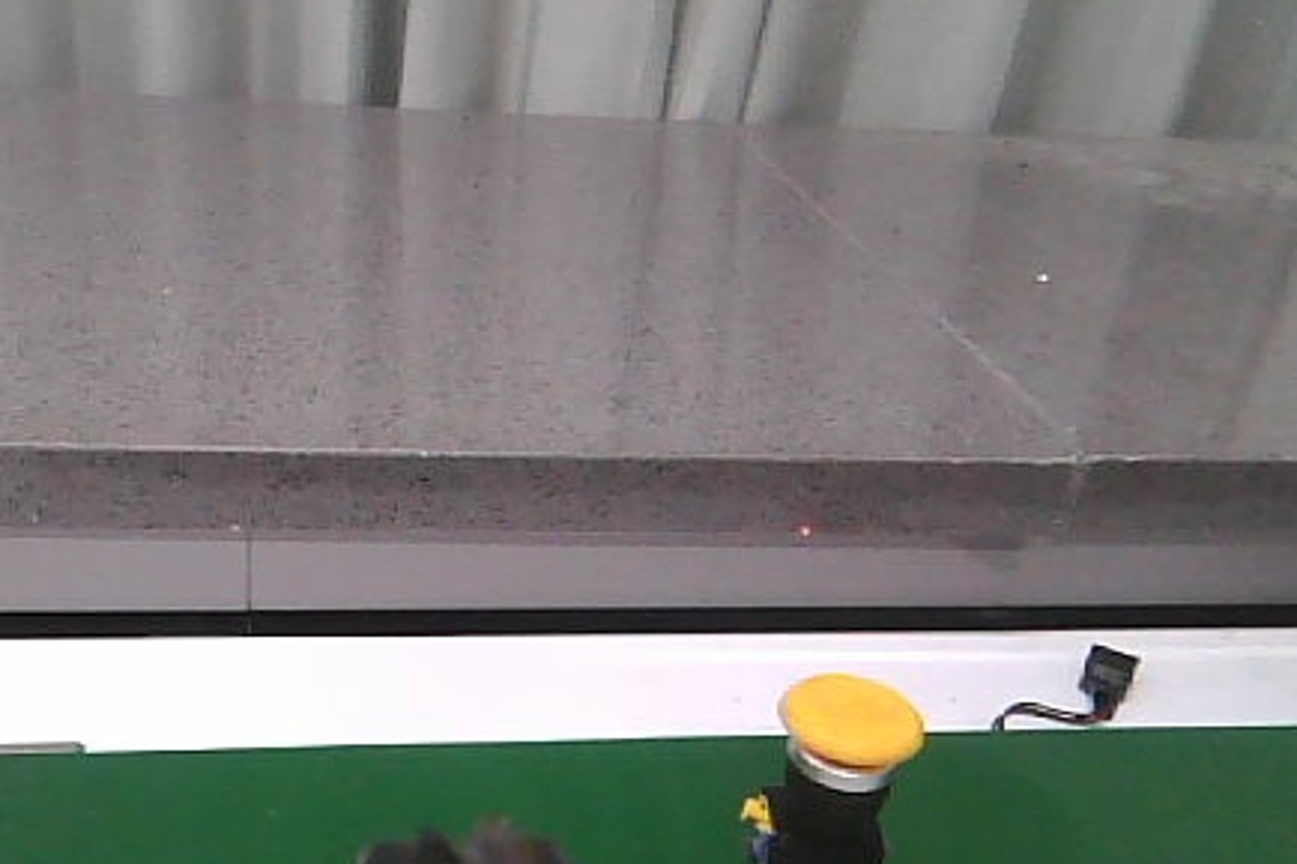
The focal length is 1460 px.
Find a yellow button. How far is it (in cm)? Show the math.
Pixel: (850, 719)
Edge pixels: (780, 703), (922, 739)
Apparent span = sqrt((922 - 780)**2 + (739 - 703)**2) = 146 px
Real span ~ 3.8 cm
Depth = focal length * real span / apparent span = 1460 * 3.8 / 146 = 38.0 cm
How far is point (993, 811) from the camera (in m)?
0.48
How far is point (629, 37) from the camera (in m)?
1.19
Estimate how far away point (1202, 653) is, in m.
0.70
